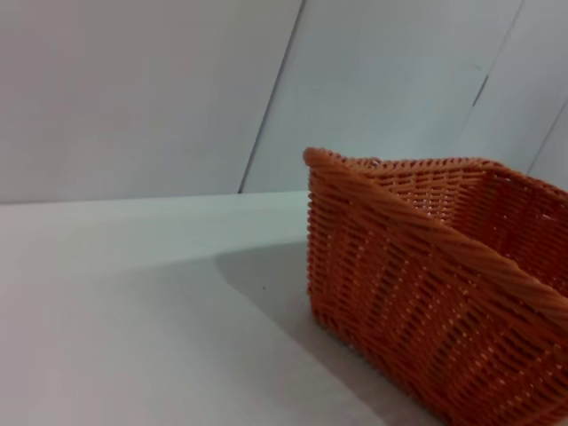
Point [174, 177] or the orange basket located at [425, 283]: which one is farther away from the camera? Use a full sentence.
Of point [174, 177] and the orange basket located at [425, 283], the one farther from the camera is point [174, 177].
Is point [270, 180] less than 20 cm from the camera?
Nope
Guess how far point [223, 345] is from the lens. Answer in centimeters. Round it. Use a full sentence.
Relative to the camera, point [223, 345] sits at a depth of 32 cm.
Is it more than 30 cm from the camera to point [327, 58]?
Yep
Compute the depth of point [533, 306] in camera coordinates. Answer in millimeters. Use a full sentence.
Point [533, 306] lies at roughly 249 mm from the camera.
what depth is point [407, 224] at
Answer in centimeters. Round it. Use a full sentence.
In this image, the depth of point [407, 224] is roughly 28 cm.
